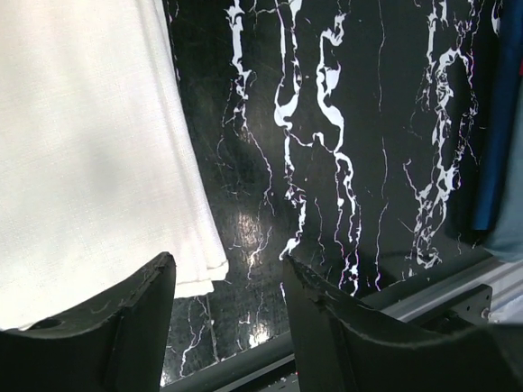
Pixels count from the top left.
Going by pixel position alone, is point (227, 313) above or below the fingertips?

Below

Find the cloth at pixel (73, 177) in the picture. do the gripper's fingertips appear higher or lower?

Lower

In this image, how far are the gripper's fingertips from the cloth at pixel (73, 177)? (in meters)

Approx. 0.103 meters

